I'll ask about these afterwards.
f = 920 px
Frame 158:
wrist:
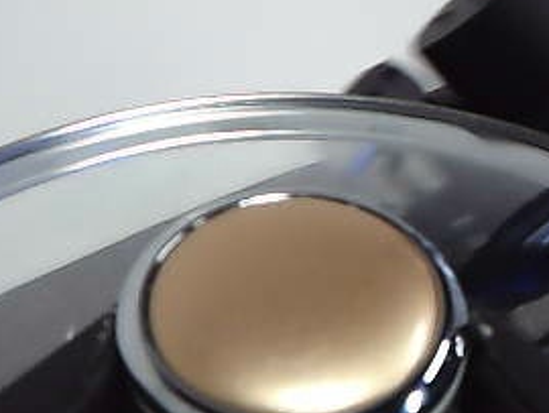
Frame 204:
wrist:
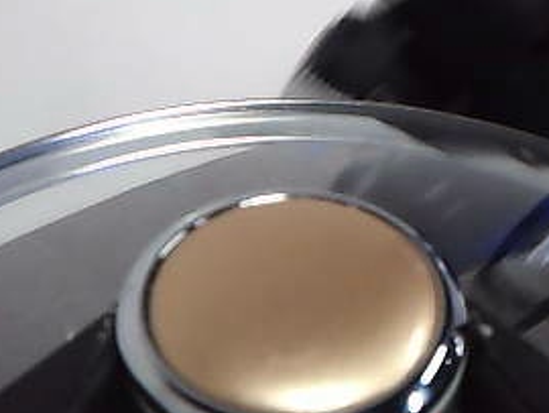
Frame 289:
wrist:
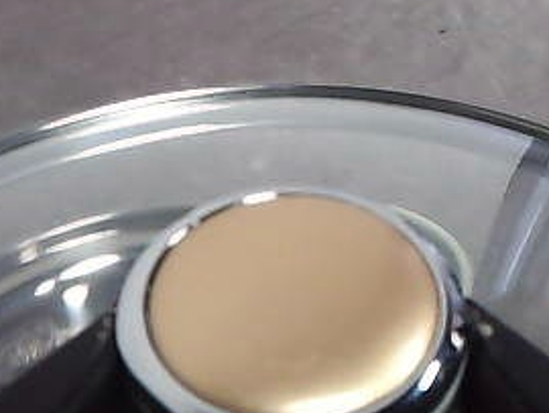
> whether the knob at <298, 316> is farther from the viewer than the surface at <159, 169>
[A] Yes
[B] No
B
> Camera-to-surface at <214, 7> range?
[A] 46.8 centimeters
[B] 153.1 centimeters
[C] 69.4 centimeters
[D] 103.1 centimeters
C
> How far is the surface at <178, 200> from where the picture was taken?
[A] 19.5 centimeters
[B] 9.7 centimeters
A
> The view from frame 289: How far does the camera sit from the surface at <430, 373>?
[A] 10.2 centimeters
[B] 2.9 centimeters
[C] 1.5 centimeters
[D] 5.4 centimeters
A
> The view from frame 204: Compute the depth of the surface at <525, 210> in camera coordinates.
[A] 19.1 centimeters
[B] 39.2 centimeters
A
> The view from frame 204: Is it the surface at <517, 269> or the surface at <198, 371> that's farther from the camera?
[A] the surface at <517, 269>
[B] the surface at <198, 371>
A
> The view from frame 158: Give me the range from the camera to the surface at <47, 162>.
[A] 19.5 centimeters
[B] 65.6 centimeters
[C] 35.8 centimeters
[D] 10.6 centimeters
A
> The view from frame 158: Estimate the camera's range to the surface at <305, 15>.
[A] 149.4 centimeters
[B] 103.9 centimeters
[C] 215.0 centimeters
B
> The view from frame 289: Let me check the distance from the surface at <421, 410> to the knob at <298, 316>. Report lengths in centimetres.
1.7 centimeters
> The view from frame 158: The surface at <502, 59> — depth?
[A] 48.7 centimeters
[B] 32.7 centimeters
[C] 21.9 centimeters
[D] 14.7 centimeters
B
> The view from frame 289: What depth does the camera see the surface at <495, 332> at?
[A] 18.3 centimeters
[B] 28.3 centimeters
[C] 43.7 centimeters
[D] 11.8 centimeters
D
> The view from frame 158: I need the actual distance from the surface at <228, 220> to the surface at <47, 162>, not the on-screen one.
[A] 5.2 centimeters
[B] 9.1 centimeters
B
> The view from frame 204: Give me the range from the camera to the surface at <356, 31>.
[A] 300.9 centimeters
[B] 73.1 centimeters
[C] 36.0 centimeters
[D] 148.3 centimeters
C
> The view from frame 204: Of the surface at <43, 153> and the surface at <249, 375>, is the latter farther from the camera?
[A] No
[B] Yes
A
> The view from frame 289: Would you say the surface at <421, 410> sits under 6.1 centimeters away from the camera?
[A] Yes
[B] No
B
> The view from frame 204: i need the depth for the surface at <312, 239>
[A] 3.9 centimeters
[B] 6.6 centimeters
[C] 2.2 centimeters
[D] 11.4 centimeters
D
